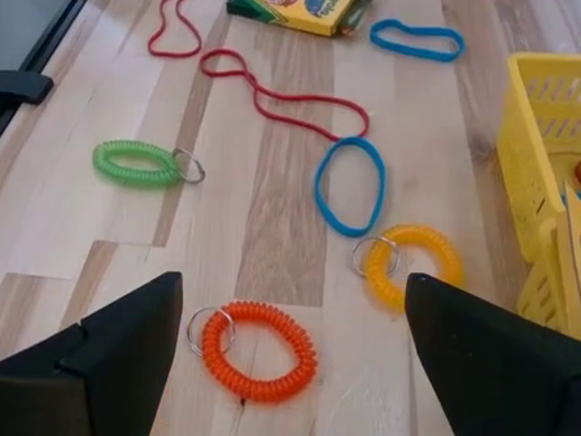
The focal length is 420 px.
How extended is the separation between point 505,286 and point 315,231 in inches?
3.99

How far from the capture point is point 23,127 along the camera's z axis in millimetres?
285

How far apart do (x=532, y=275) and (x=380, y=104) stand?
0.504ft

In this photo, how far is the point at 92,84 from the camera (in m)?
0.312

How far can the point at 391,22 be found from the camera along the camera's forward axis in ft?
1.150

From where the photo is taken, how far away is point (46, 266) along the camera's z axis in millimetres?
226

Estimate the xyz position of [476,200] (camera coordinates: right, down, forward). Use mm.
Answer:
(109, -10, 257)

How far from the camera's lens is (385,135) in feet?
0.935

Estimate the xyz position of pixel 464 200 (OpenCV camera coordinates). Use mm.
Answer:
(102, -10, 257)

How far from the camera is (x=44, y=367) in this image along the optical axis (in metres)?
0.056

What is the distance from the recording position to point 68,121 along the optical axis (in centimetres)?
29.0

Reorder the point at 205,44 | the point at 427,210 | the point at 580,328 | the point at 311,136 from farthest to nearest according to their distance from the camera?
the point at 205,44
the point at 311,136
the point at 427,210
the point at 580,328

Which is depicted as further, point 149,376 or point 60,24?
point 60,24

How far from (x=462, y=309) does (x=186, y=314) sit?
0.159 meters

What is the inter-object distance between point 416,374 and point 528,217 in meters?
0.098

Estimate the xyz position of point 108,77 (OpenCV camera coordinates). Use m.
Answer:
(-0.142, -0.110, 0.317)

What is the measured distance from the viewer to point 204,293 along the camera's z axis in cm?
22.0

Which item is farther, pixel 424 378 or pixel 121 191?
pixel 121 191

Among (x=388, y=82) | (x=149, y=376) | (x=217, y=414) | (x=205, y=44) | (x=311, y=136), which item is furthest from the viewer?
(x=205, y=44)

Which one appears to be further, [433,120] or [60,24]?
[60,24]

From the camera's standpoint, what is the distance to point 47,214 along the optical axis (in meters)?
0.245

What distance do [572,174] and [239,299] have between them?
0.690ft

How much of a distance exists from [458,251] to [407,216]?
0.108 ft
